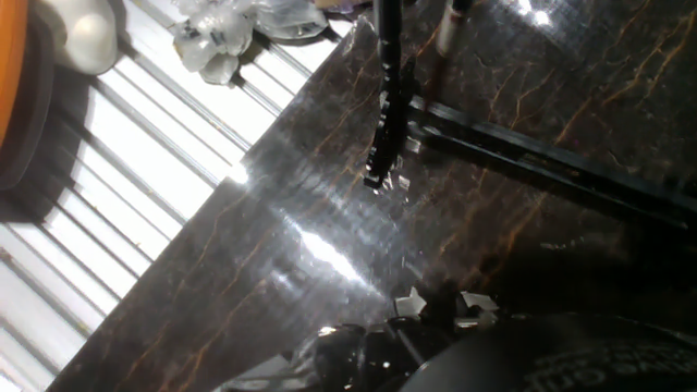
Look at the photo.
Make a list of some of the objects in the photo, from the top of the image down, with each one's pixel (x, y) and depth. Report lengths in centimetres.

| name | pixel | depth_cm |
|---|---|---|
| clear plastic bag | [219, 28] | 41.6 |
| orange bowl | [12, 65] | 38.0 |

